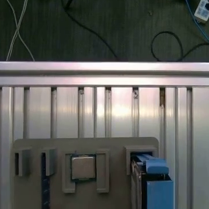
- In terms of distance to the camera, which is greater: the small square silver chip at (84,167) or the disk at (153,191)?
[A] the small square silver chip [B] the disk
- A
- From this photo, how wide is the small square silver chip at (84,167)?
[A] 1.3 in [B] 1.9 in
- A
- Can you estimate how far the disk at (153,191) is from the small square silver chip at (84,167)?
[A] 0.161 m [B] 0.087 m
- A
